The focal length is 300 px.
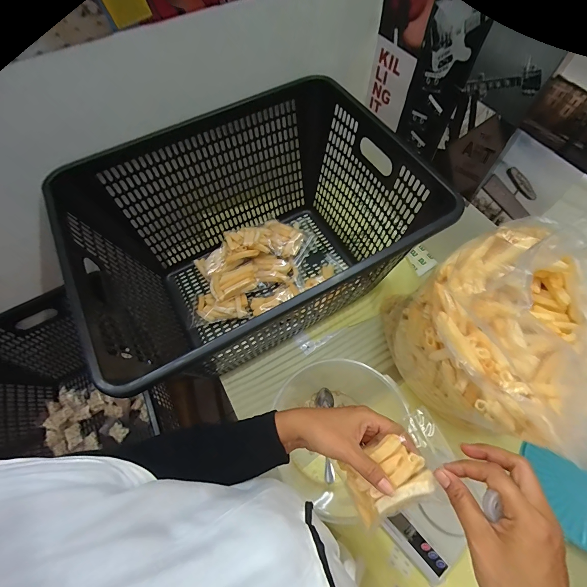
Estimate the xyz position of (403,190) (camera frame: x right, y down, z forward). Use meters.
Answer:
(0.201, -0.188, 0.547)

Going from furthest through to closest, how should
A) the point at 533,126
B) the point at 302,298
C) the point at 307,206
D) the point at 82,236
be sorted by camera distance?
the point at 307,206 → the point at 82,236 → the point at 533,126 → the point at 302,298

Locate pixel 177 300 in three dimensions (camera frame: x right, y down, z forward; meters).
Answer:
(-0.295, 0.019, 0.759)

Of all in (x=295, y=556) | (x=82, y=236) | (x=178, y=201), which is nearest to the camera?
(x=295, y=556)

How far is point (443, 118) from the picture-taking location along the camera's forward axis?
1.895 ft

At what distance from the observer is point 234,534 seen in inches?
8.97

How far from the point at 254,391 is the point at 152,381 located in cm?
33.2

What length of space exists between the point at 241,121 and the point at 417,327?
0.523 metres

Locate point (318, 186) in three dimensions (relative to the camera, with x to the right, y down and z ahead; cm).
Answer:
(6.4, -27.9, 78.1)

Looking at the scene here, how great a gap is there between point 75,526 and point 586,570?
2.478ft

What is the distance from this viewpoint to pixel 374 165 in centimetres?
58.8

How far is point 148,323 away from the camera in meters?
0.649

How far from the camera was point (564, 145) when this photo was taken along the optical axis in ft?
1.392

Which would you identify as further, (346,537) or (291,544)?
(346,537)

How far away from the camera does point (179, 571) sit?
186 millimetres

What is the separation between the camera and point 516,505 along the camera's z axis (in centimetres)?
24.4

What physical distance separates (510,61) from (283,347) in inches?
24.69

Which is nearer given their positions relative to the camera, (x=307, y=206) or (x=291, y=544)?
(x=291, y=544)

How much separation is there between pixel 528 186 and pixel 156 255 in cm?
76.9

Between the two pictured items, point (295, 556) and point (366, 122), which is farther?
point (366, 122)

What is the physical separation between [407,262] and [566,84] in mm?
405

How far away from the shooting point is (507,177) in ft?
1.699

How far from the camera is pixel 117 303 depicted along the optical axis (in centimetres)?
58.3
